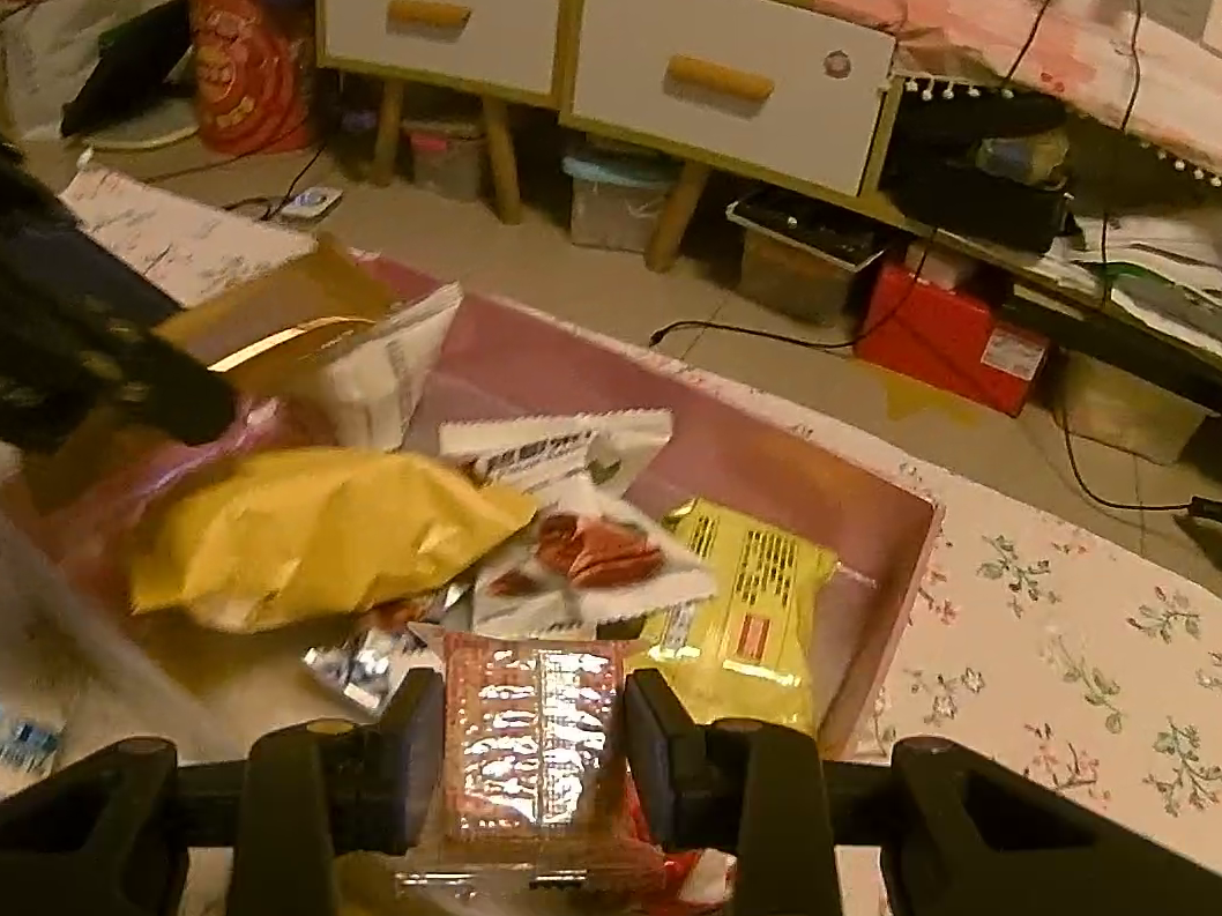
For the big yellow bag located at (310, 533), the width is 4.6 cm.
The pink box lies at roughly 33.8 cm from the camera.
